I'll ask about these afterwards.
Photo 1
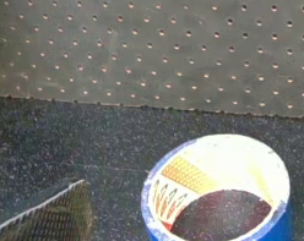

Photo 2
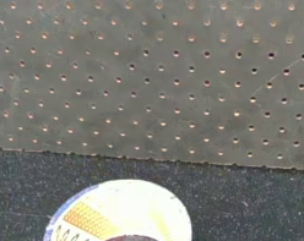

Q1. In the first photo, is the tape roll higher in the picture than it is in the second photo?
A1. Yes

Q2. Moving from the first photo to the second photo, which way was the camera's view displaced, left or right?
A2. Right

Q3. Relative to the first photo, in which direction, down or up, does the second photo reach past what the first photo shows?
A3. Up

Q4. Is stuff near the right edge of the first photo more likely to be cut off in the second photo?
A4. No

